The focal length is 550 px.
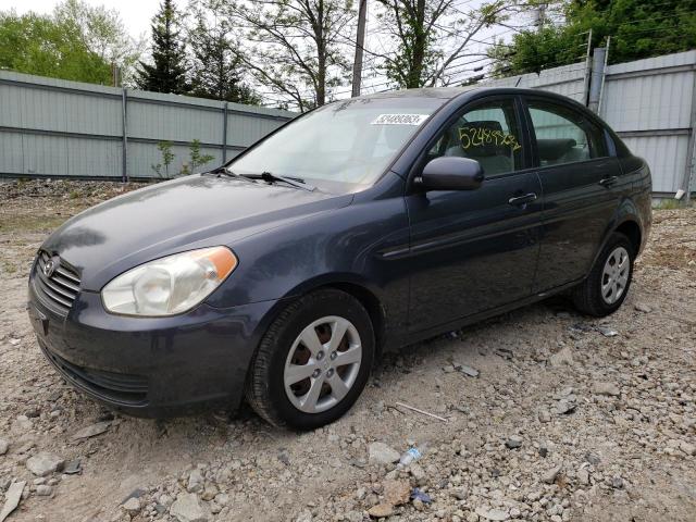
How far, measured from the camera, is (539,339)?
3.63m

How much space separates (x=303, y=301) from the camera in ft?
7.47

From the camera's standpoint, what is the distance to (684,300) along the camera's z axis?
172 inches

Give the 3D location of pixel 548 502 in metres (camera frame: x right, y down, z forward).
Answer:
(0.76, 0.92, 2.08)

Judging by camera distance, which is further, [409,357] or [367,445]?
[409,357]

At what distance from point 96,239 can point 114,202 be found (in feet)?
1.96

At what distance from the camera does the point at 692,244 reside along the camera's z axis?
6.18m

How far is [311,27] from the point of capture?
20656mm

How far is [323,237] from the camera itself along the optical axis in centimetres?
236

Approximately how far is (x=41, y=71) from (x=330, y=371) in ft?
128

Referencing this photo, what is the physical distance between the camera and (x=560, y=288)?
3.62 m

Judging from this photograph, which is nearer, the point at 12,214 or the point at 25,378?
the point at 25,378

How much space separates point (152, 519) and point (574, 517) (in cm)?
155

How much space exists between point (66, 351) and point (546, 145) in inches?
114

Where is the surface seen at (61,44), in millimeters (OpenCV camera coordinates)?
(-19269, -14589, 36812)

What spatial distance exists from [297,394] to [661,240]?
224 inches

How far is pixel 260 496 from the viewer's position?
2119 mm

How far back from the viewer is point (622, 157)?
4.05 m

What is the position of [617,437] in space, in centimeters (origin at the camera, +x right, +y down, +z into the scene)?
(123, 81, 251)

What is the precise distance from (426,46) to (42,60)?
27.9 meters

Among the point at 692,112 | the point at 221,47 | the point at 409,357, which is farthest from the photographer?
the point at 221,47

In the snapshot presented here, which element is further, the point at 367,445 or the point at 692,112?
the point at 692,112

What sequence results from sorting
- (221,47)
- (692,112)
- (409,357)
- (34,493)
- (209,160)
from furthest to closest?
(221,47)
(209,160)
(692,112)
(409,357)
(34,493)
